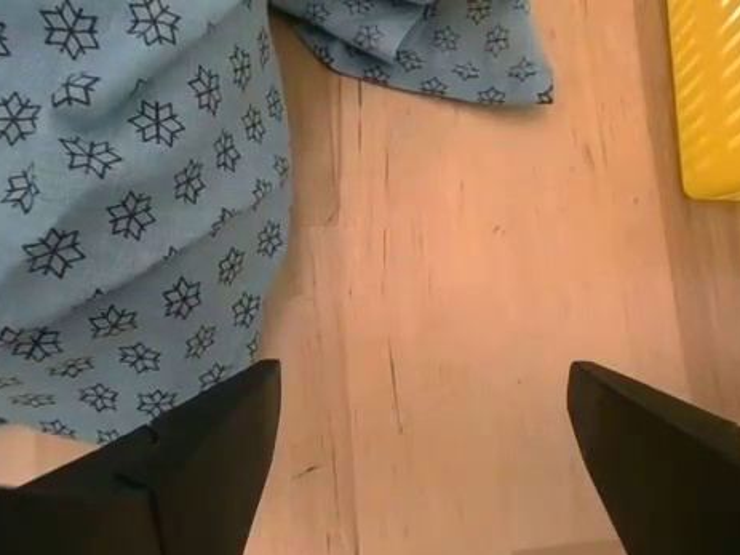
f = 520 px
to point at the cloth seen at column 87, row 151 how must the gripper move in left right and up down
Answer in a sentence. The alignment correction needed for the cloth in the end effector's frame is 6.5 centimetres to the left and 4.7 centimetres up.
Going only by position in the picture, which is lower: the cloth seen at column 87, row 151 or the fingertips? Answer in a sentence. In the picture, the fingertips appear lower than the cloth seen at column 87, row 151.
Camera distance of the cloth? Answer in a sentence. From where the picture was taken, the cloth is about 9.4 centimetres away.
